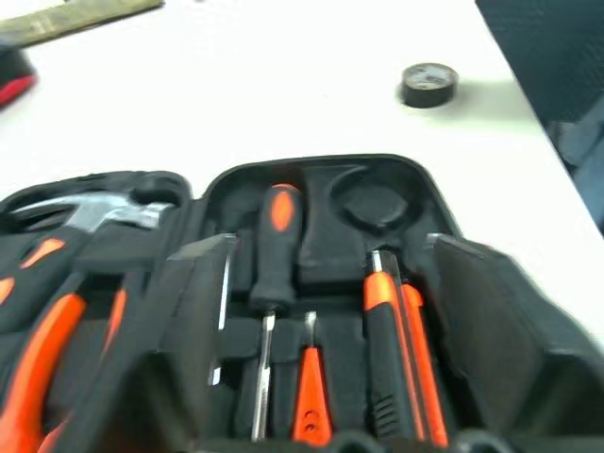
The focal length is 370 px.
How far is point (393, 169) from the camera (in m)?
0.23
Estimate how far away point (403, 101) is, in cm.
33.0
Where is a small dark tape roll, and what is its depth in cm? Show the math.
Position in the image: (429, 84)
Opposite edges: (401, 85), (456, 85)
Apparent size = 456 - 401 = 55 px
Physical size ≈ 4.6 cm
Distance = focal length × physical size / apparent size = 370 × 4.6 / 55 = 30.9 cm
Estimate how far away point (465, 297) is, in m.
0.08
